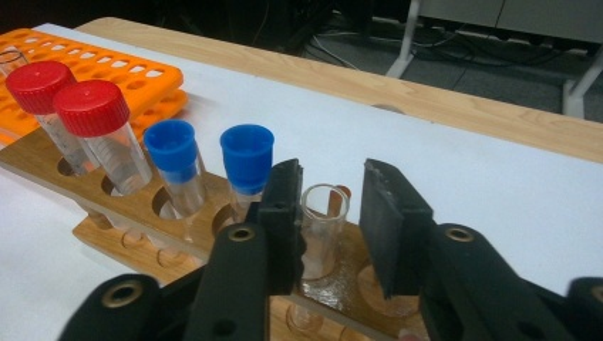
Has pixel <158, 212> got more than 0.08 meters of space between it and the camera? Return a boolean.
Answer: true
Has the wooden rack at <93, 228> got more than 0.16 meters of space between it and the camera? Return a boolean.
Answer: true
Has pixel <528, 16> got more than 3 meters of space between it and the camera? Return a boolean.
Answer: false
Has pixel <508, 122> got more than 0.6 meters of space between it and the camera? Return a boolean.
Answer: false
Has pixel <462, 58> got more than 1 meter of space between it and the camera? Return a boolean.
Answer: true
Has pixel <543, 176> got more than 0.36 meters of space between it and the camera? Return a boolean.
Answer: false
